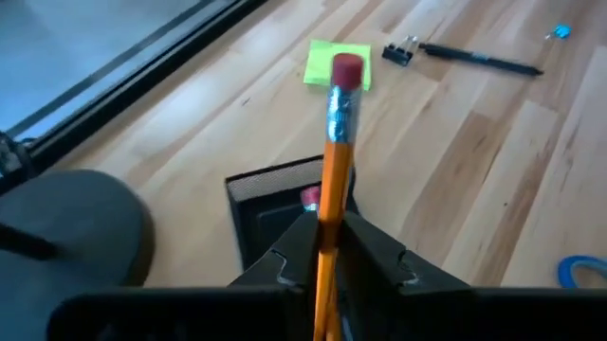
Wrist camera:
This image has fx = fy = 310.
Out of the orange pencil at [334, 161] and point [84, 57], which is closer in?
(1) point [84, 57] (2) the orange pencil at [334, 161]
2
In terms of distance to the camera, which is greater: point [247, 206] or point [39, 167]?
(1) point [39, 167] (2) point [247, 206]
1
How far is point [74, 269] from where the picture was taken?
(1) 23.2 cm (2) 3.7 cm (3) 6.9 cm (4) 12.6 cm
1
